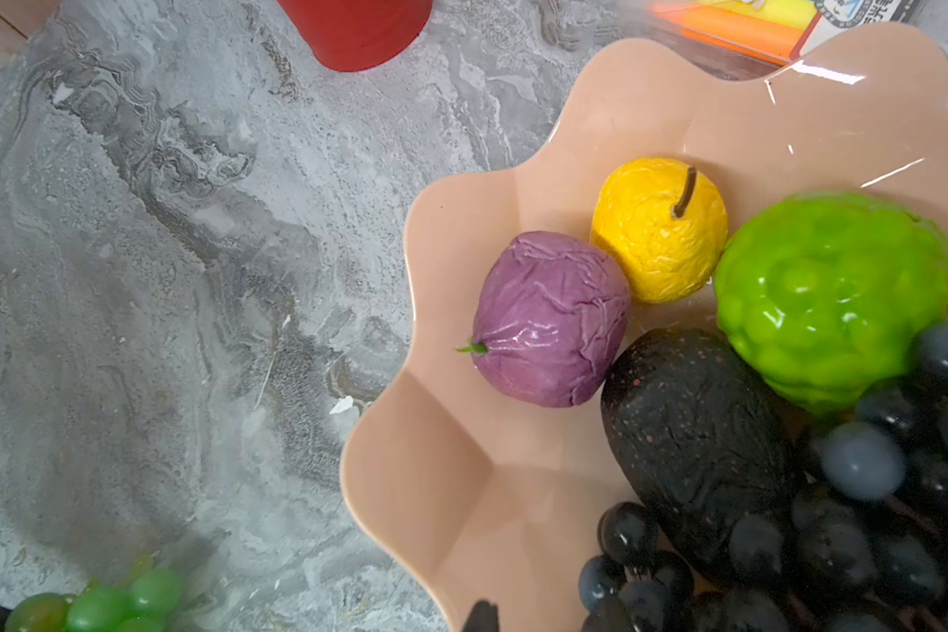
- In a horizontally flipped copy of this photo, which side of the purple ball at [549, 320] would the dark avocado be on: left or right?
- Left.
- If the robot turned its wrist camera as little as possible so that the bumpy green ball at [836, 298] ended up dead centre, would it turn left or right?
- Right.
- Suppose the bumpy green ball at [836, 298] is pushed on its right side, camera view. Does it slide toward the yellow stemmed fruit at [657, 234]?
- Yes.
